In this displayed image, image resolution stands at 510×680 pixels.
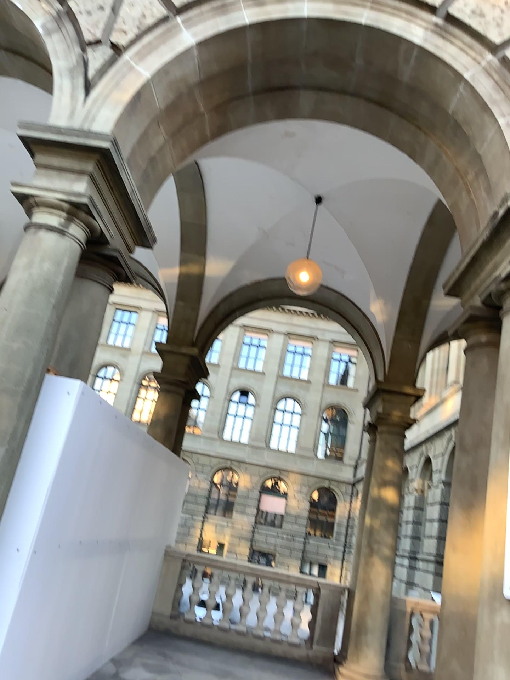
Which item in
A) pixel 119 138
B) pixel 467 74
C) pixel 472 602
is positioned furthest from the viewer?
pixel 119 138

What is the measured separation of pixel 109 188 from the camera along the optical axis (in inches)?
148

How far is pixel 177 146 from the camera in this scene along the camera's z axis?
4578 mm

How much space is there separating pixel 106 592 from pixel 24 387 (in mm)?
2478

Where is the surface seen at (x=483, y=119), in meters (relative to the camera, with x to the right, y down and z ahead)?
(1.51, -1.40, 3.71)

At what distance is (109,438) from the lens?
14.0 ft

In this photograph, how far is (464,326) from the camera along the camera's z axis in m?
4.02

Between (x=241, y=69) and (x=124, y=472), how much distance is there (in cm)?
336

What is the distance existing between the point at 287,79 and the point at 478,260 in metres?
2.03

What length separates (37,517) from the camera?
3.22 m

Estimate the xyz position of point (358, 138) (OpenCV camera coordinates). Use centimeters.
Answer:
(88, -165, 477)

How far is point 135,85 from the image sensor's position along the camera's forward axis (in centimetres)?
380

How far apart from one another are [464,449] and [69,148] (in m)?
3.24

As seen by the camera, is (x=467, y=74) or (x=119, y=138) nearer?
(x=467, y=74)

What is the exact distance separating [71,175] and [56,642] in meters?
3.10

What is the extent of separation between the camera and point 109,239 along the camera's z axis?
3854 mm

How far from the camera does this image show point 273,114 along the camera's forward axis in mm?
4754

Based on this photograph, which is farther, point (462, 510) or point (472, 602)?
point (462, 510)

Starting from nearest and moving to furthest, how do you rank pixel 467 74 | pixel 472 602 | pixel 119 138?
1. pixel 472 602
2. pixel 467 74
3. pixel 119 138

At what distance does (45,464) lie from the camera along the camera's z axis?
3260 millimetres

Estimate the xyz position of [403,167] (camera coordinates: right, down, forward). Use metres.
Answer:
(1.26, -1.39, 4.75)

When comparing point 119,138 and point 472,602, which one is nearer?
point 472,602

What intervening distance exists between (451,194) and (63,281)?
2.93 metres
